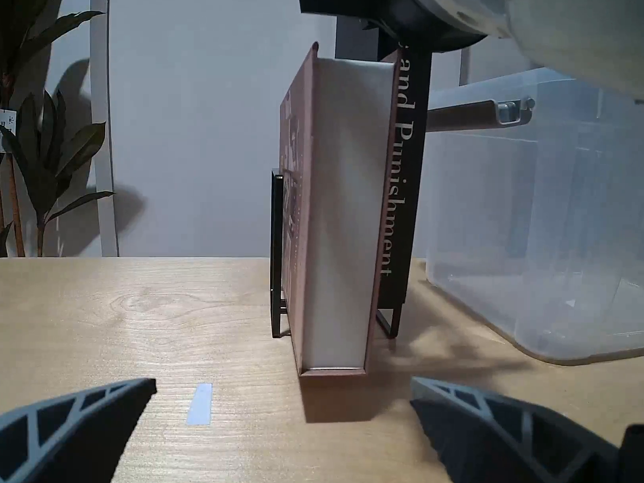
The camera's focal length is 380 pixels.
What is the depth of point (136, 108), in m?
1.384
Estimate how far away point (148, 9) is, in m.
1.285
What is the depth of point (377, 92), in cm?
17.7
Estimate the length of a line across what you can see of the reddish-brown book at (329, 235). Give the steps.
Real span ≈ 16.4 cm
Endpoints: (321, 374), (340, 59)
Apparent span = √((340 − 321)² + (374 − 59)²) = 316 px
